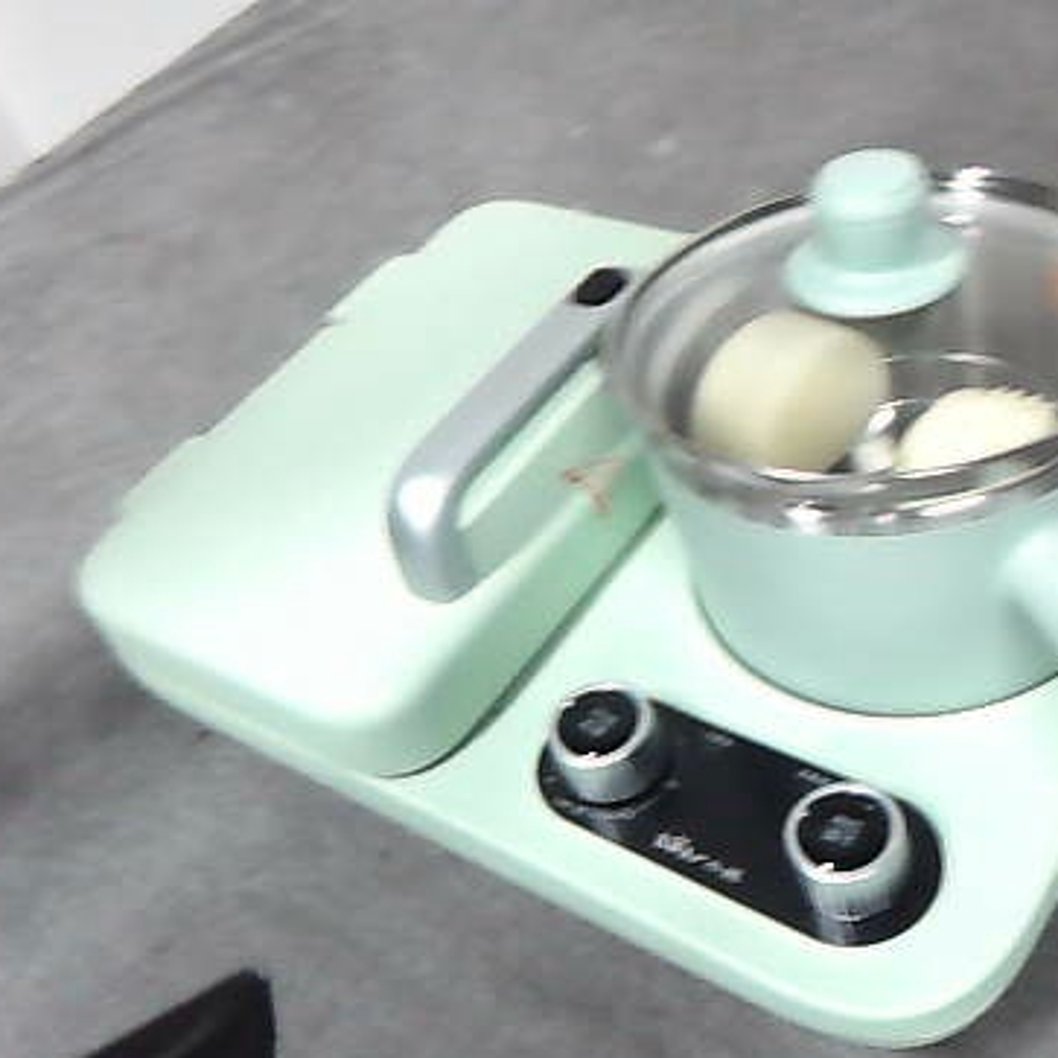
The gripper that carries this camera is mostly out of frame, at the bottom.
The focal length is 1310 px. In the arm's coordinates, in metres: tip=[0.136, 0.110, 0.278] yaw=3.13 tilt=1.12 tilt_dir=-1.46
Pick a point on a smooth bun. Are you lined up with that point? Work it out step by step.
Smooth bun: at (791, 389)
Where the gripper would land, going straight down: below the picture
Error right in the picture ~ -0.011 m
Error up in the picture ~ 0.276 m
Picture right, in the arm's axes = (cos(yaw), sin(yaw)) = (cos(3.13), sin(3.13)) = (-1.000, 0.012)
Picture up, in the arm's axes = (-sin(yaw), cos(yaw)) = (-0.012, -1.000)
Move = error right * picture right + error up * picture up = -0.011 * (-1.000, 0.012) + 0.276 * (-0.012, -1.000) = (0.008, -0.276) m
New position = tip + move = (0.136, 0.110) + (0.008, -0.276) = (0.144, -0.166) m
Distance to move = sqrt(0.008**2 + (-0.276)**2) = 0.276 m
Lined up (within 0.02 m)? 0.276 >= 0.02, so no
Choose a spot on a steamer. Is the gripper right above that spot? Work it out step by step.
Steamer: at (896, 558)
Where the gripper would land, going straight down: below the picture
Error right in the picture ~ 0.014 m
Error up in the picture ~ 0.195 m
Picture right, in the arm's axes = (cos(yaw), sin(yaw)) = (cos(3.13), sin(3.13)) = (-1.000, 0.012)
Picture up, in the arm's axes = (-sin(yaw), cos(yaw)) = (-0.012, -1.000)
Move = error right * picture right + error up * picture up = 0.014 * (-1.000, 0.012) + 0.195 * (-0.012, -1.000) = (-0.016, -0.195) m
New position = tip + move = (0.136, 0.110) + (-0.016, -0.195) = (0.120, -0.085) m
Distance to move = sqrt((-0.016)**2 + (-0.195)**2) = 0.196 m
Lined up (within 0.02 m)? 0.196 >= 0.02, so no
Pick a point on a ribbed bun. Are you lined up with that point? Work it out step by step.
Ribbed bun: at (974, 429)
Where the gripper would land, going straight down: below the picture
Error right in the picture ~ 0.040 m
Error up in the picture ~ 0.247 m
Picture right, in the arm's axes = (cos(yaw), sin(yaw)) = (cos(3.13), sin(3.13)) = (-1.000, 0.012)
Picture up, in the arm's axes = (-sin(yaw), cos(yaw)) = (-0.012, -1.000)
Move = error right * picture right + error up * picture up = 0.040 * (-1.000, 0.012) + 0.247 * (-0.012, -1.000) = (-0.043, -0.247) m
New position = tip + move = (0.136, 0.110) + (-0.043, -0.247) = (0.093, -0.137) m
Distance to move = sqrt((-0.043)**2 + (-0.247)**2) = 0.251 m
Lined up (within 0.02 m)? 0.251 >= 0.02, so no
